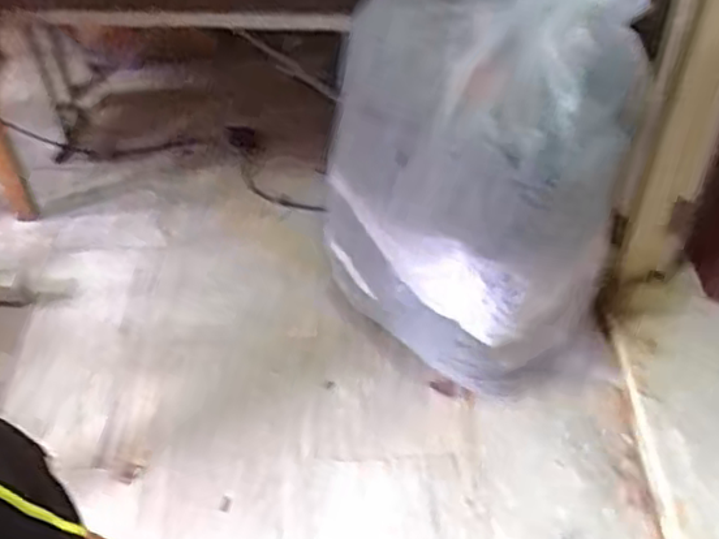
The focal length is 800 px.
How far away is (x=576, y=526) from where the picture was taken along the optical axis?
4.317 feet

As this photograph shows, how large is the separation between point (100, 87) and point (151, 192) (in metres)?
0.388

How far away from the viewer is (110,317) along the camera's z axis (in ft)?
5.611

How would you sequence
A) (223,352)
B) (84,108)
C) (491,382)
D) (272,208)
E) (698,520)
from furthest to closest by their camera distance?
1. (84,108)
2. (272,208)
3. (223,352)
4. (491,382)
5. (698,520)

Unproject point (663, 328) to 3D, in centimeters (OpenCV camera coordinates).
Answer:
(61.8, 12.0, 159.9)

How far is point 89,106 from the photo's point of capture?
221.0cm

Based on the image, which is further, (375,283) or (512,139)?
(375,283)

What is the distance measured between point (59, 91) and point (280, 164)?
1.957 ft

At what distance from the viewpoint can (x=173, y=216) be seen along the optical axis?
195.4 centimetres

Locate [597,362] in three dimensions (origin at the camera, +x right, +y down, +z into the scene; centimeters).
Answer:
(45.7, 17.9, 151.3)

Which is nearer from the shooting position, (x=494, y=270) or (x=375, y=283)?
(x=494, y=270)

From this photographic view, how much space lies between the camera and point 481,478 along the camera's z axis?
1.391 meters

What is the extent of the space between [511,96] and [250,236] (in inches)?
33.45

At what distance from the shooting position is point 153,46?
2.222 meters

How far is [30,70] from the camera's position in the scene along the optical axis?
2.117 m

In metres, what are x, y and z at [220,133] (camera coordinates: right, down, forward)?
(-0.346, -0.335, 2.097)

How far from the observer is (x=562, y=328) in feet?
4.575

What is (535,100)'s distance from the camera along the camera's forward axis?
1157 mm

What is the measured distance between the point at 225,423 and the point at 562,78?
0.863 m

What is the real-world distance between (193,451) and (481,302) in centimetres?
61.3

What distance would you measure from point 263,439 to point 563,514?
565 mm

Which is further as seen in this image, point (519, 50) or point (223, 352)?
point (223, 352)

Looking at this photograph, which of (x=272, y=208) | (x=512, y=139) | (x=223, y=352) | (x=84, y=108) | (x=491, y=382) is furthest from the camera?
(x=84, y=108)
